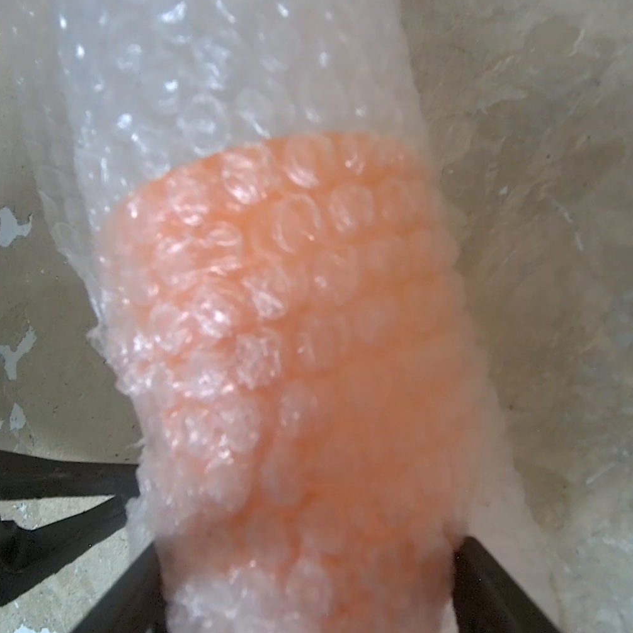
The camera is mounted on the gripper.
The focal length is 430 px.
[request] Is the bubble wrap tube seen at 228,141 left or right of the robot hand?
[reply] left
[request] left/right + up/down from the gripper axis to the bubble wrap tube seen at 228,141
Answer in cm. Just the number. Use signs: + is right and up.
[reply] -1.5, 8.1
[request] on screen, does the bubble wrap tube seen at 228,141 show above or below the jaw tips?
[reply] above
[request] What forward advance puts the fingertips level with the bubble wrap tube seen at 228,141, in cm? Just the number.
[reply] 1.6
